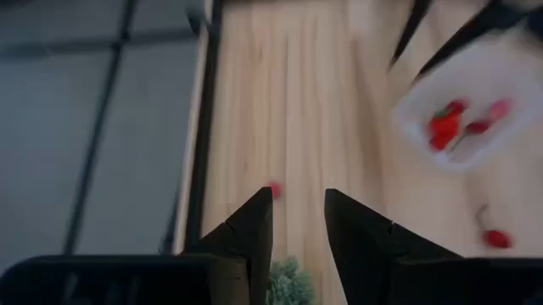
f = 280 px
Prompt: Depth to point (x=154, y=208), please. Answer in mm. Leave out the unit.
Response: 1399

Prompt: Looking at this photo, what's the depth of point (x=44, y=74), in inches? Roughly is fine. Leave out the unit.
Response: 73

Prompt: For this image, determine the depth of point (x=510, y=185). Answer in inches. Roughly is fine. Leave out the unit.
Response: 15

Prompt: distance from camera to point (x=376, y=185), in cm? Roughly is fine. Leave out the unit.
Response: 41

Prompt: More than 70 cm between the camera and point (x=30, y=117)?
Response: yep

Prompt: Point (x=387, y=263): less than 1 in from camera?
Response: nope

